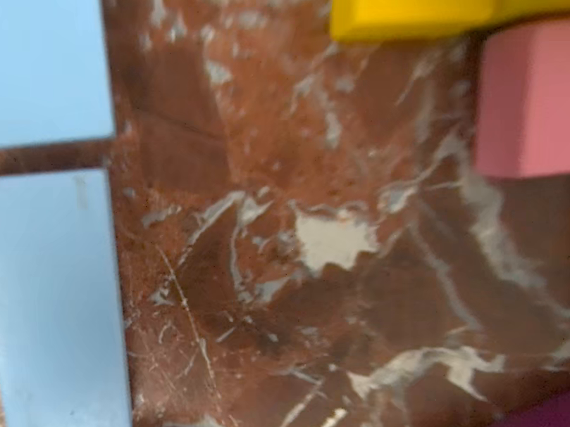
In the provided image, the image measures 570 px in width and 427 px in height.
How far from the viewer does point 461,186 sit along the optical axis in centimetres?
13.3

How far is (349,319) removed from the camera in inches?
5.08

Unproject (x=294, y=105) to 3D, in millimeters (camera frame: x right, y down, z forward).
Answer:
(1, -22, 118)

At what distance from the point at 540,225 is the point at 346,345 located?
56mm

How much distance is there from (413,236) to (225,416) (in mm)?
65

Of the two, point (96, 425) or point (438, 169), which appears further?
point (438, 169)

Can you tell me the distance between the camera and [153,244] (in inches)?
4.40

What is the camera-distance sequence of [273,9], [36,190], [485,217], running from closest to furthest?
[36,190], [273,9], [485,217]

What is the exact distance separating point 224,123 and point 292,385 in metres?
0.066

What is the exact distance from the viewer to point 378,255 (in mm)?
129

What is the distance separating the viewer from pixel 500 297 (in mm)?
140

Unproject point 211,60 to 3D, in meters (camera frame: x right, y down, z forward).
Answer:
(-0.017, -0.031, 0.112)

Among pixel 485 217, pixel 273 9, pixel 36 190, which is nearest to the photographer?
pixel 36 190

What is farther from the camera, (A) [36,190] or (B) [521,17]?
(B) [521,17]

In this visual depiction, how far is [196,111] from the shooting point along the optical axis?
4.39 inches

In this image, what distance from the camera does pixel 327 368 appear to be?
0.129 meters

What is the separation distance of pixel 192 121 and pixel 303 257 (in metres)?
0.041

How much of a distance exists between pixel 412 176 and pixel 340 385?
0.053 m

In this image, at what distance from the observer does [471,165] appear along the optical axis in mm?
133

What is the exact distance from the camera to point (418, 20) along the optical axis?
0.359 ft

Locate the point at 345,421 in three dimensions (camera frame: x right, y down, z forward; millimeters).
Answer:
(16, 54, 133)

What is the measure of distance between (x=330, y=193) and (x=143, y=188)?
4.6 centimetres

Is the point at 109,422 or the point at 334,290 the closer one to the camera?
the point at 109,422
